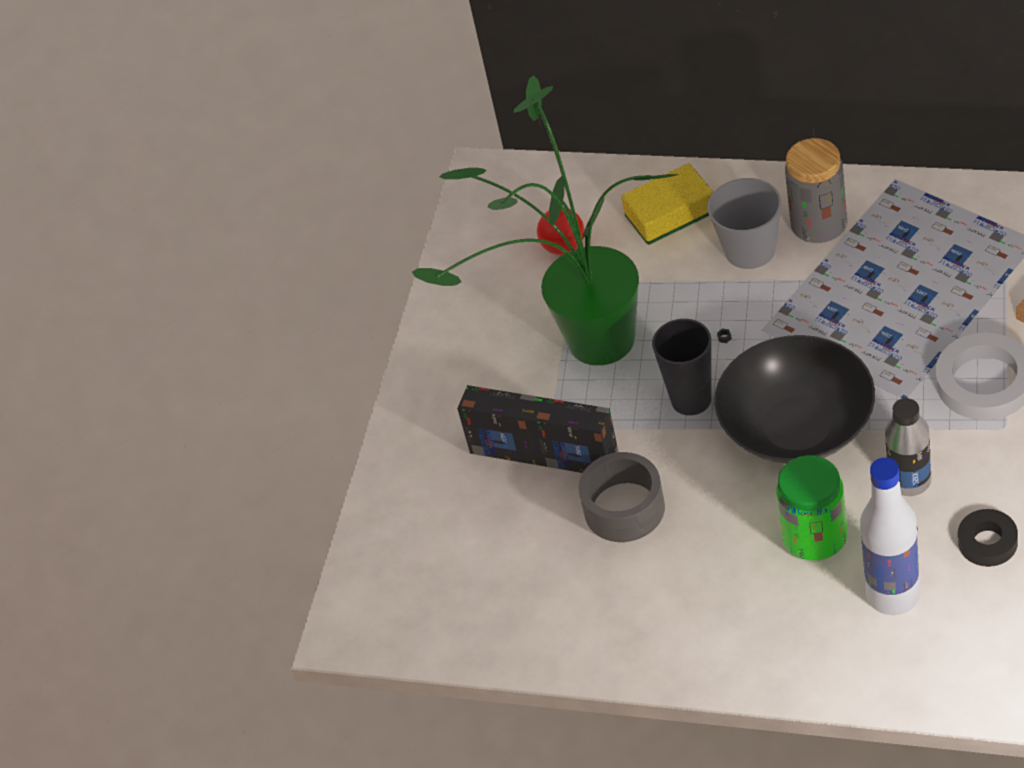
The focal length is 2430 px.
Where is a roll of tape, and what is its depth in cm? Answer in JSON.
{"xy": [988, 551], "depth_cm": 271.8}
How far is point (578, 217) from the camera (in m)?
3.108
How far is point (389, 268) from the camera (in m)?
4.386
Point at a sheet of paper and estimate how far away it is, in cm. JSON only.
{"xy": [903, 284], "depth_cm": 300.8}
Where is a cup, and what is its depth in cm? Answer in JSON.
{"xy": [746, 221], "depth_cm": 309.1}
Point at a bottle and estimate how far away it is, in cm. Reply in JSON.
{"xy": [889, 543], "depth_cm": 260.2}
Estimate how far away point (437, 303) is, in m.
3.114
